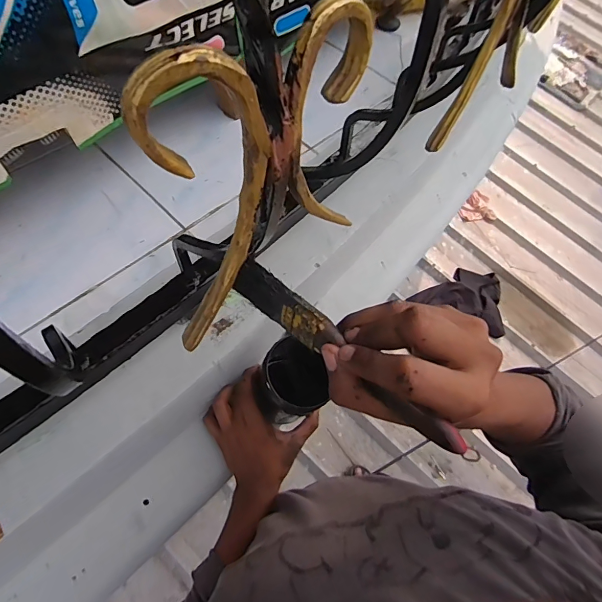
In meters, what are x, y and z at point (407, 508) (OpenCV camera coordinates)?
(0.087, 0.171, 0.333)

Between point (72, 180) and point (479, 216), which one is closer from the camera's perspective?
point (72, 180)

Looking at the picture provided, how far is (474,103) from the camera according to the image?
0.850 m

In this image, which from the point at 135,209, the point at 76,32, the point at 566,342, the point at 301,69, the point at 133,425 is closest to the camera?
the point at 301,69

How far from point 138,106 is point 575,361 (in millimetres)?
2108

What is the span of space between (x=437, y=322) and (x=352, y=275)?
464mm

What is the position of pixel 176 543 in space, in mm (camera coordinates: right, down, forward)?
(-402, 781, 1304)

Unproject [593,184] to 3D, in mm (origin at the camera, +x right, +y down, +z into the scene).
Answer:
(1697, -678, 2354)

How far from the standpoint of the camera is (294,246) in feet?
1.678

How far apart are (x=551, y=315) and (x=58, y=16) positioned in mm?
2086

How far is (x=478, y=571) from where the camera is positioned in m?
0.248

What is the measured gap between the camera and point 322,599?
0.830ft

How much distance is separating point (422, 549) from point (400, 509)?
0.190 ft

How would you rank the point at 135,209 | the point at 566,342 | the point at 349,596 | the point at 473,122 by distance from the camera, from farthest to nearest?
the point at 566,342 → the point at 473,122 → the point at 135,209 → the point at 349,596

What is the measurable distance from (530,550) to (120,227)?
2.208ft

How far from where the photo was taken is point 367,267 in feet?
2.249

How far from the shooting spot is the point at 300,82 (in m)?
0.164

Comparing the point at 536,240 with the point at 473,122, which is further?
the point at 536,240

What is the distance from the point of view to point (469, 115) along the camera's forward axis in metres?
0.838

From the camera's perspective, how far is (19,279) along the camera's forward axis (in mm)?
608

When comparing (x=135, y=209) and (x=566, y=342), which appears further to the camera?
(x=566, y=342)

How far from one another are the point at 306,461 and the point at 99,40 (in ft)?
4.394

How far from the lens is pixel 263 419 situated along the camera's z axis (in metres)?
0.486
